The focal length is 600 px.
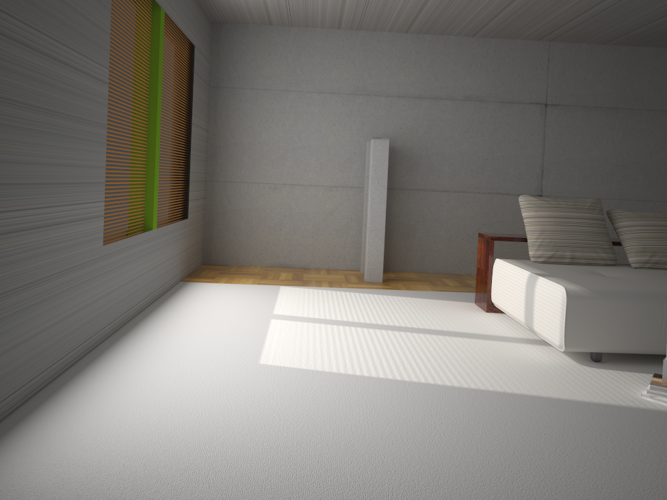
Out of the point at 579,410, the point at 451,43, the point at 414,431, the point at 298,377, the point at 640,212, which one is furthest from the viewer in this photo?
the point at 451,43

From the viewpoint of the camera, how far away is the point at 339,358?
4067mm

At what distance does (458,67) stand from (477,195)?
172 cm

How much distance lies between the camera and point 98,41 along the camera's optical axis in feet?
12.1

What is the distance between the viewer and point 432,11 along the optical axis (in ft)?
21.9

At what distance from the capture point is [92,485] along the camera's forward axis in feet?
7.64

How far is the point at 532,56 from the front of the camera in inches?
307

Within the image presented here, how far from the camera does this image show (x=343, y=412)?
3143mm

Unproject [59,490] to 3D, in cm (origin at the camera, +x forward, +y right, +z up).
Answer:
(228, -99, -87)

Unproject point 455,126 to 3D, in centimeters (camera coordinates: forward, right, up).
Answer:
(788, 161, 163)

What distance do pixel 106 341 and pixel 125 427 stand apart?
1.50 meters

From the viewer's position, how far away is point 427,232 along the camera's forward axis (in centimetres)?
803

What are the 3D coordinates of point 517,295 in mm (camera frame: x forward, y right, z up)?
(4957, 1498, -364)

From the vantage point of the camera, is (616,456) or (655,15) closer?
(616,456)

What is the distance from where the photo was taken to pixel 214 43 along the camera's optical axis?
764 cm

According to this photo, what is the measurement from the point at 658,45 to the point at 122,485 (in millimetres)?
8215

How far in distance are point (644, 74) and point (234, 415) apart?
24.3 feet

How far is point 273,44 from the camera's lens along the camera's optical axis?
767 centimetres

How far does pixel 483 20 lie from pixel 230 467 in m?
6.11

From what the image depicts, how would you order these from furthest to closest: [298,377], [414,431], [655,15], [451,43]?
[451,43]
[655,15]
[298,377]
[414,431]

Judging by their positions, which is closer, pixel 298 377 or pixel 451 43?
pixel 298 377

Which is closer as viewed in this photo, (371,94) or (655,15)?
(655,15)

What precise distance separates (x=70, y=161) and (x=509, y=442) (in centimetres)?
273
